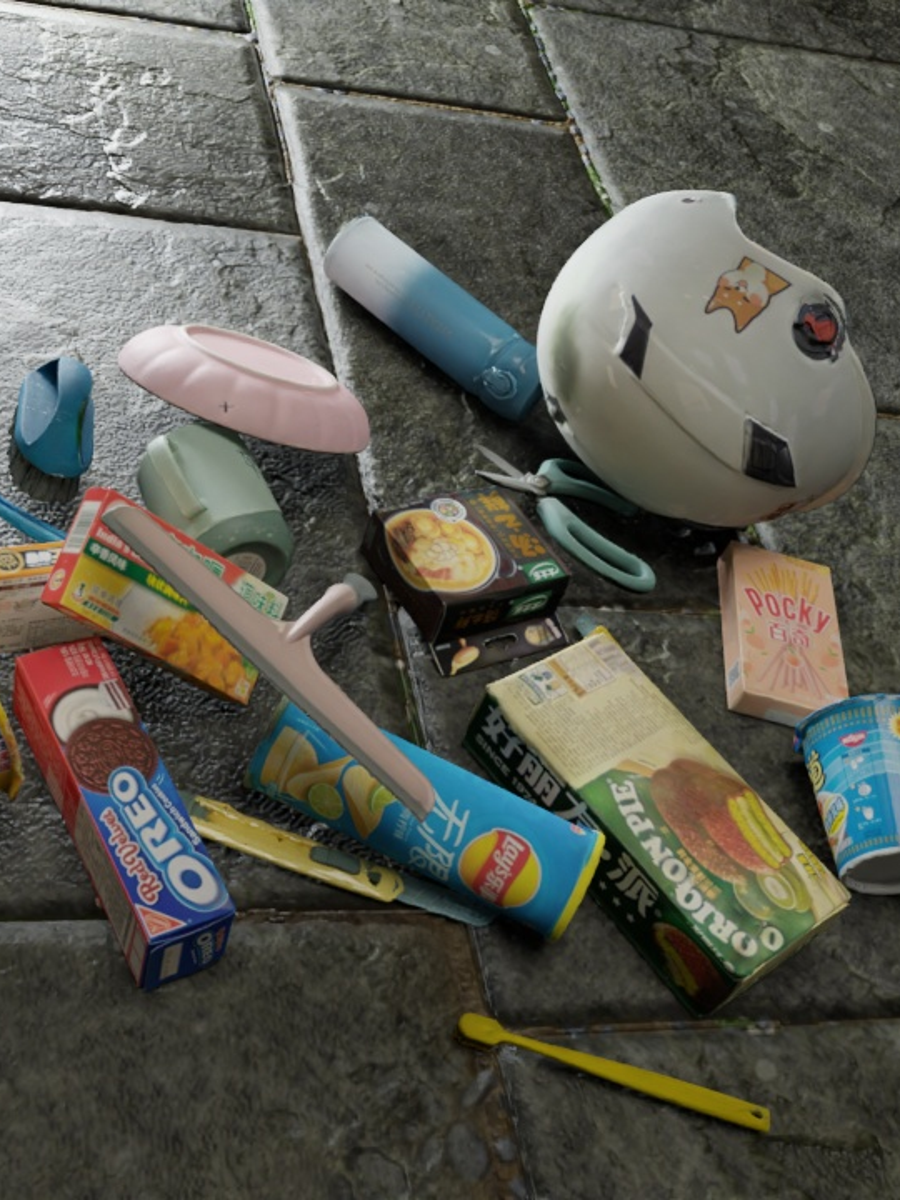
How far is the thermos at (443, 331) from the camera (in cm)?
126.4
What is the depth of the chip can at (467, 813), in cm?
92.6
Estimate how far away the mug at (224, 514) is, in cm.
102.3
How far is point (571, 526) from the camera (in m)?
1.150
